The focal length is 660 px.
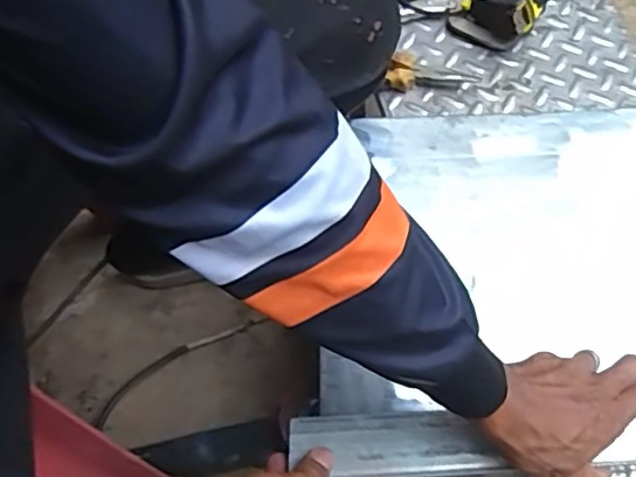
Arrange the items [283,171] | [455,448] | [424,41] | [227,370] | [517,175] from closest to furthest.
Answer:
[283,171]
[455,448]
[517,175]
[424,41]
[227,370]

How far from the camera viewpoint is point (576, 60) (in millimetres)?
692

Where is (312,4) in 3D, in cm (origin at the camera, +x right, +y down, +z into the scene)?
(-0.1, -18.3, 52.4)

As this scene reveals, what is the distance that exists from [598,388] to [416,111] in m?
0.344

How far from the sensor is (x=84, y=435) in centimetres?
58.4

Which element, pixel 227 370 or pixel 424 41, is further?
pixel 227 370

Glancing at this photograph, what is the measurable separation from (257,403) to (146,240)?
26.3 centimetres

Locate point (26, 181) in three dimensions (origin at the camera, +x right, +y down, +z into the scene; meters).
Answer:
(-0.186, -0.036, 0.460)

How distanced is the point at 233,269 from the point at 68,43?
0.129 metres

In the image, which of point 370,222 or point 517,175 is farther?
point 517,175

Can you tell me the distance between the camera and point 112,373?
35.21 inches

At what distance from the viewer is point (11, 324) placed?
0.424 meters

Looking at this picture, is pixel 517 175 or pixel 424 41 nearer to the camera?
pixel 517 175

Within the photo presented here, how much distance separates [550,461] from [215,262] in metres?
0.273

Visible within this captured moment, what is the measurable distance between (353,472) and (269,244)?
246 mm

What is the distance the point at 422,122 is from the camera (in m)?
0.669

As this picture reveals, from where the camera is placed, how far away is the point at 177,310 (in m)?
0.928

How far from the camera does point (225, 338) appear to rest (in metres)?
0.898

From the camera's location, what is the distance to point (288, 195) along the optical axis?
30.8 cm

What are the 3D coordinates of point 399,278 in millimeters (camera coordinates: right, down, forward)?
(44, 21, 346)

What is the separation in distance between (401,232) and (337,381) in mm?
243

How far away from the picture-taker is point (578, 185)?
0.628m

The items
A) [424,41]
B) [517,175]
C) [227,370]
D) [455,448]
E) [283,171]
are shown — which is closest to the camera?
[283,171]
